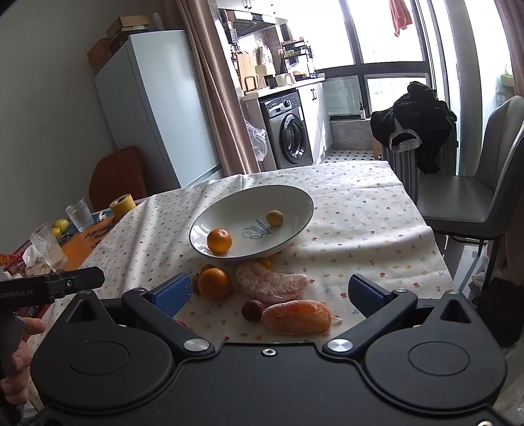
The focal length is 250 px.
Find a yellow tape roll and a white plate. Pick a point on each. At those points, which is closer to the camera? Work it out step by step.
Yellow tape roll: pixel (124, 203), depth ~ 64.5 cm
White plate: pixel (241, 213), depth ~ 46.3 cm
Compare the depths: 46.3 < 64.5
Closer to the camera: white plate
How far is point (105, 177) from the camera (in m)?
1.18
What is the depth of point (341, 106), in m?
2.69
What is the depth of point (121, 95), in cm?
102.8
